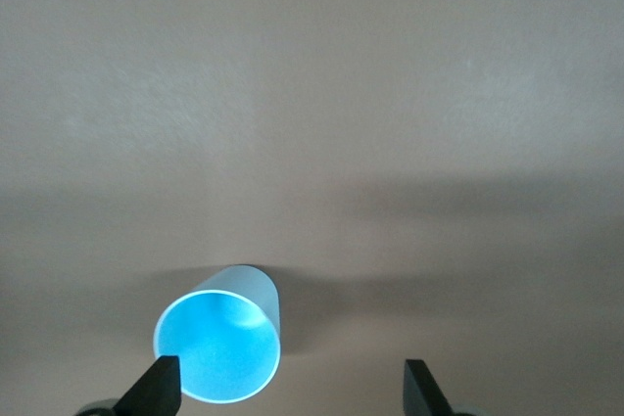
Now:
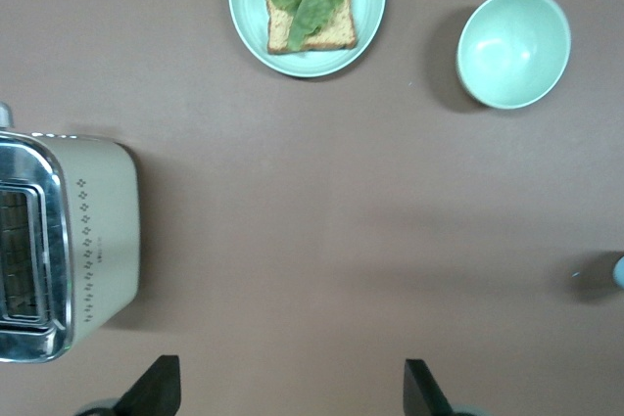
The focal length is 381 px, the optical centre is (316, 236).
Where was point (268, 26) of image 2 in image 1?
out of view
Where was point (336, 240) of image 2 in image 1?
[234, 253]
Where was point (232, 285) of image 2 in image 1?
[63, 354]
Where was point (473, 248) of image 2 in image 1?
[490, 239]
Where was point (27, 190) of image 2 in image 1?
out of view
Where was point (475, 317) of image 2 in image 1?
[504, 361]
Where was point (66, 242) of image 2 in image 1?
out of view
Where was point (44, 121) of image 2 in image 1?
out of view
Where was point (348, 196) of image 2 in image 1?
[242, 168]
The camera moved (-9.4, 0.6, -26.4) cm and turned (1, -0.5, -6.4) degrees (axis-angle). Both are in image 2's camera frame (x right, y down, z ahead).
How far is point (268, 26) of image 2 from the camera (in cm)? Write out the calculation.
In image 1: out of view, so can't triangulate
Depth by eye ≈ 49.6 cm
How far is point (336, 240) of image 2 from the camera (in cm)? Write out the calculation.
In image 1: (234, 253)
Lens distortion: small
With the camera's turn undone = (234, 253) rotated by (-1, 0.5, 6.4) degrees = (236, 251)
Disparity in x = 236 - 336 = -100 px
Pixels from centre = 236 - 316 = -80 px
Depth = (focal length * move right - pixels from centre * move ahead) / disparity = (381 * (-9.4) - (-80) * (-26.4)) / (-100) = (-3581.4 - 2112) / (-100) = -5693.4 / (-100) = 56.9 cm
